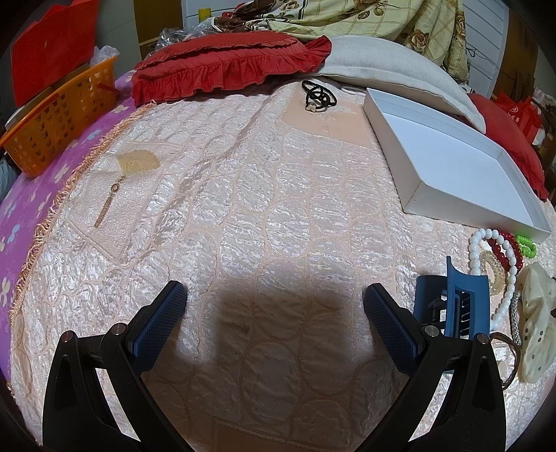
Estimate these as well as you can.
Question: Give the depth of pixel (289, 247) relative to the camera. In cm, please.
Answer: approximately 12.8 cm

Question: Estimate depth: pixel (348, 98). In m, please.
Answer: approximately 0.286 m

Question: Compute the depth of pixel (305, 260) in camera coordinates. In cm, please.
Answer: approximately 12.3 cm

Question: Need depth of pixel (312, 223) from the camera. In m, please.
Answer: approximately 0.139 m

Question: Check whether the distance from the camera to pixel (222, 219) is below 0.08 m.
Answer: no

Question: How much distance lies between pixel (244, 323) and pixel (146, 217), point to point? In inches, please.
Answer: approximately 4.1 in

